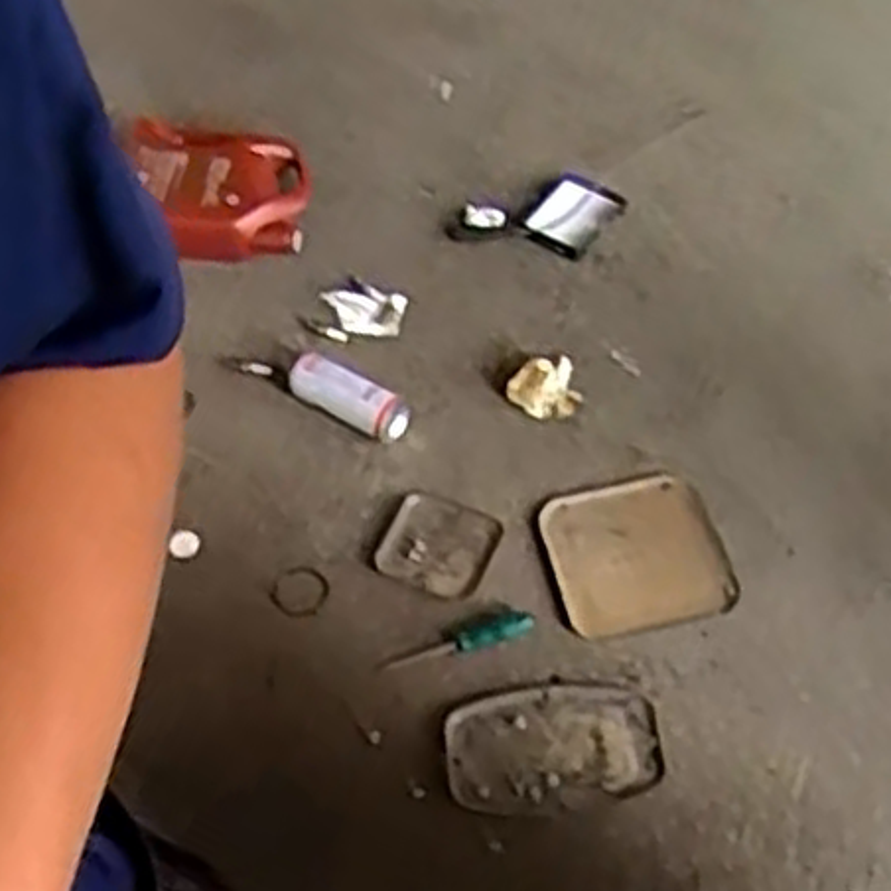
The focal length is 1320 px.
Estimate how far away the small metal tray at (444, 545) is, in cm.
165.8
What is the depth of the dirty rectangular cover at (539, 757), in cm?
149.9
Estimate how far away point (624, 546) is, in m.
1.620
